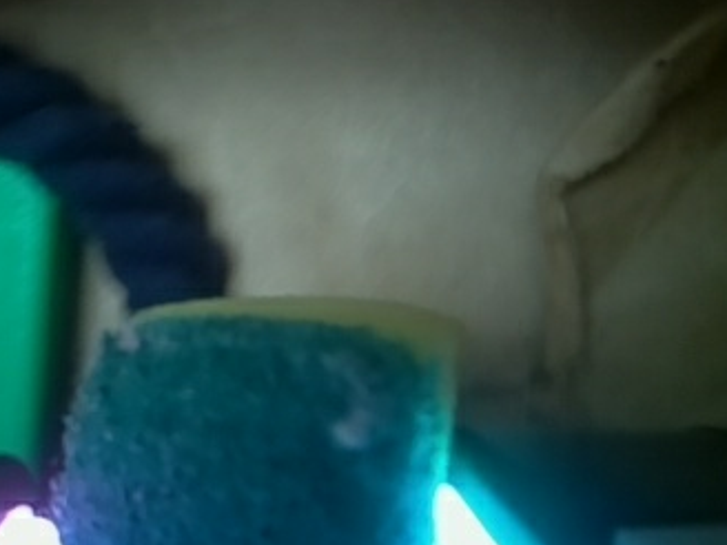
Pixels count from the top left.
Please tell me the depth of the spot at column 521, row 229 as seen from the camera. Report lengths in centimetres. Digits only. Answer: 11.4
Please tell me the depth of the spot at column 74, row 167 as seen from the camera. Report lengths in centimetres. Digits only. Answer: 10.9
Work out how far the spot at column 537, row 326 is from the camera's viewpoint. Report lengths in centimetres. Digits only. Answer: 11.4
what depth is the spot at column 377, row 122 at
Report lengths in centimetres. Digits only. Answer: 11.6
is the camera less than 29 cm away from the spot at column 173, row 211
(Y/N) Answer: Y
